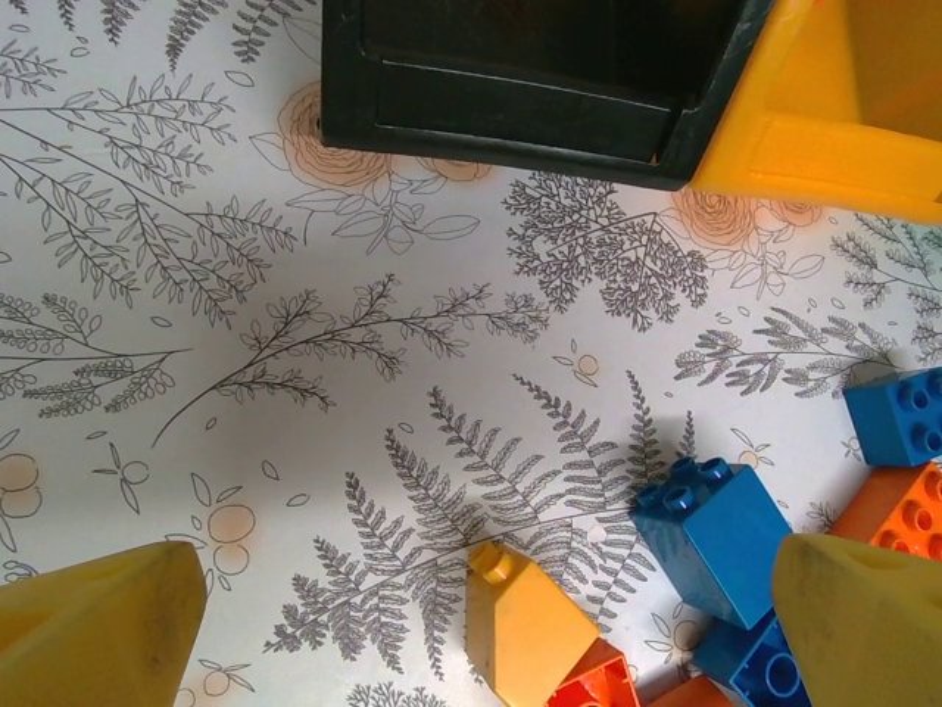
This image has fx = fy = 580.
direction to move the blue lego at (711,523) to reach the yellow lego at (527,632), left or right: left
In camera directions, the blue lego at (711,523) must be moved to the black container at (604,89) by 3.3 cm to the left, 13.0 cm up and 0.2 cm back.
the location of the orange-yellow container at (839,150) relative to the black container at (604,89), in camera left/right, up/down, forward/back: 8.6 cm to the right, 0.9 cm down and 2.5 cm forward
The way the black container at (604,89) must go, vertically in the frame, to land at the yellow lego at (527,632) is down.
